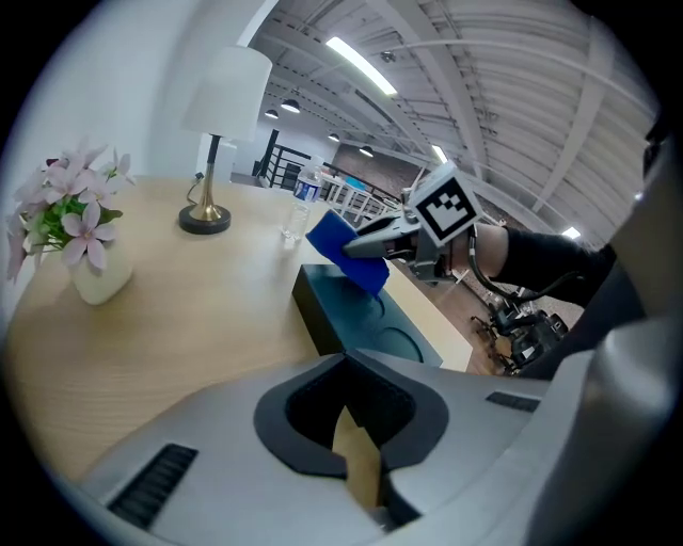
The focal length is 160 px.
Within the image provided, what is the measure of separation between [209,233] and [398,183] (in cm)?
593.6

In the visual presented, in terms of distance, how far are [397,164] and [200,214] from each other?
20.596 feet

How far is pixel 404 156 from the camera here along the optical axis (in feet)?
15.454

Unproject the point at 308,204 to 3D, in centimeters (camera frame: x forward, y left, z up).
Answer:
(38.8, 8.6, 16.7)

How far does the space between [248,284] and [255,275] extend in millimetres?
27

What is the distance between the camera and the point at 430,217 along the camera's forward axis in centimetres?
15.6

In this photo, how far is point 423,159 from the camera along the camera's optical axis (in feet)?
14.210

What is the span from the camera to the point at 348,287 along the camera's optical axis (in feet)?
0.865

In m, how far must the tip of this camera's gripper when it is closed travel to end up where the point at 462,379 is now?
0.073

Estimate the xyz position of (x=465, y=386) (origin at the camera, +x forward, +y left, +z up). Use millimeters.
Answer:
(45, -47, -45)

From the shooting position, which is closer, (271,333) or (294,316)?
(271,333)

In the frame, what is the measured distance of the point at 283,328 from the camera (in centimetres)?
22.7

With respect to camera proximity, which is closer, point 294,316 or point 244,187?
point 294,316

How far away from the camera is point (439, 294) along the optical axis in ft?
8.699

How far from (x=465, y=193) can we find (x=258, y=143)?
5.449 meters

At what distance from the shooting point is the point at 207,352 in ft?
0.488

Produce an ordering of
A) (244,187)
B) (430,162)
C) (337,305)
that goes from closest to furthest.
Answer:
(337,305), (244,187), (430,162)

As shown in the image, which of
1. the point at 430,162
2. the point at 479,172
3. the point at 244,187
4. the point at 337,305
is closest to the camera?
the point at 337,305

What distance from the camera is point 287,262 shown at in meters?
0.354

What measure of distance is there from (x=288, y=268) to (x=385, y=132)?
598.8 centimetres

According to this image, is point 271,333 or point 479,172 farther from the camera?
point 479,172

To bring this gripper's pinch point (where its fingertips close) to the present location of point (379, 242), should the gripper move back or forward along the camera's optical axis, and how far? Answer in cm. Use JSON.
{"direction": "forward", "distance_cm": 10.3}

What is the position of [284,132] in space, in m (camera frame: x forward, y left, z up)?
(4.025, 1.846, 4.347)

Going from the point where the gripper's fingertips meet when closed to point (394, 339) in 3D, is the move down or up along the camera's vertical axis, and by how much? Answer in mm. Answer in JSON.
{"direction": "down", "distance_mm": 47}

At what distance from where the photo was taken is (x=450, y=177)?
130mm

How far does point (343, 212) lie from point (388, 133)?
11.225ft

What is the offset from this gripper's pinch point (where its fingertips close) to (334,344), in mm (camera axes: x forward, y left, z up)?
(77, 18, -39)
